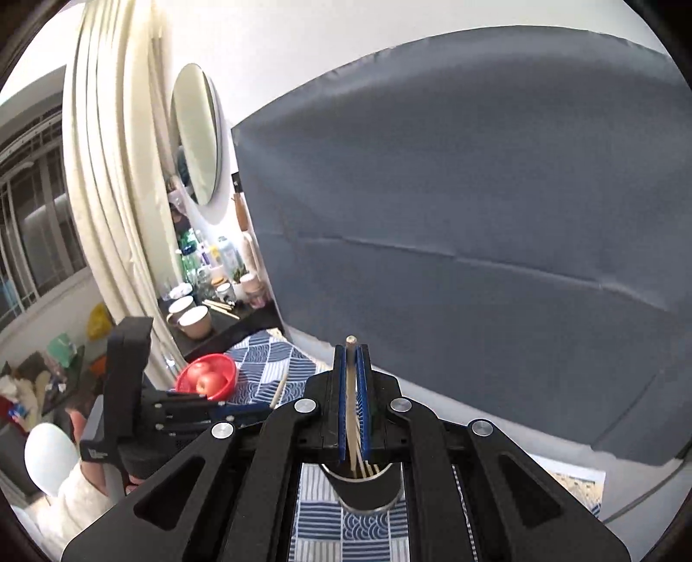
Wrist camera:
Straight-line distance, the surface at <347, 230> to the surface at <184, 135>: 45.5in.
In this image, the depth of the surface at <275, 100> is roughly 17.2in.
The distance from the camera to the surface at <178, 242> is 44.1in.
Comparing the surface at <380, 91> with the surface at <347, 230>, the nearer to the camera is the surface at <380, 91>.
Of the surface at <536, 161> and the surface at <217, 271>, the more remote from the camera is the surface at <217, 271>.
